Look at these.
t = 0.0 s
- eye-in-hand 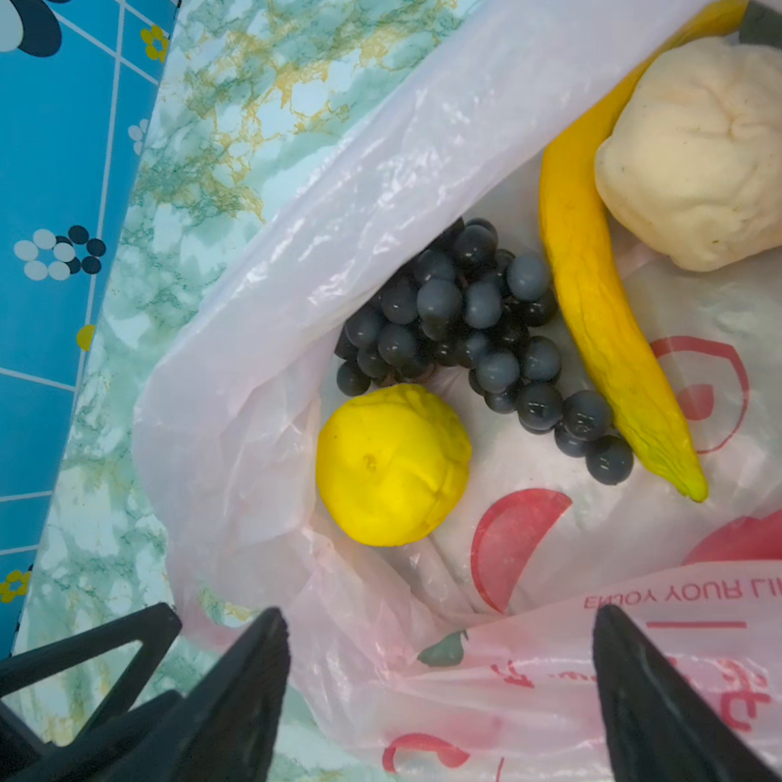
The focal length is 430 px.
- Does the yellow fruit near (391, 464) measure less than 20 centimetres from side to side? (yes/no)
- yes
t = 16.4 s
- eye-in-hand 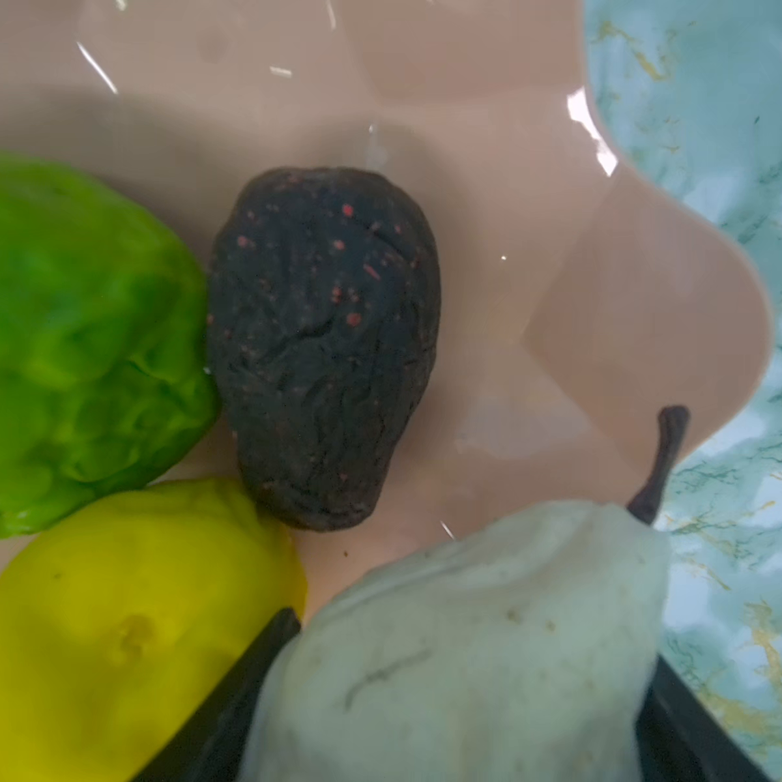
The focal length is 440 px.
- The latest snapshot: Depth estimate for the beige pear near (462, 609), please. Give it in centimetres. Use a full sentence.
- The distance from the camera to the beige pear near (462, 609) is 6.9 centimetres.
